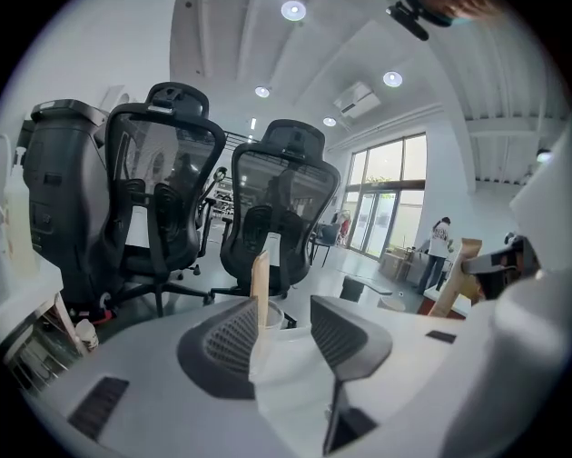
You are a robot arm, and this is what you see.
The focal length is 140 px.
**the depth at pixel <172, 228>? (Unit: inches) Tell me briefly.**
The distance from the camera to pixel <172, 228> is 19.9 in.

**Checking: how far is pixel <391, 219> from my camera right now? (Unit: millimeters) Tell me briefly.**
The distance from the camera to pixel <391, 219> is 3517 mm.

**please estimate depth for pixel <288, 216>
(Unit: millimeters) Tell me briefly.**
The camera sees pixel <288, 216> at a depth of 689 mm.

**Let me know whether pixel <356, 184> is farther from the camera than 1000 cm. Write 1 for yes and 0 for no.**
0

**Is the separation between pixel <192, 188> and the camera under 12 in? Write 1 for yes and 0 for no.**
0

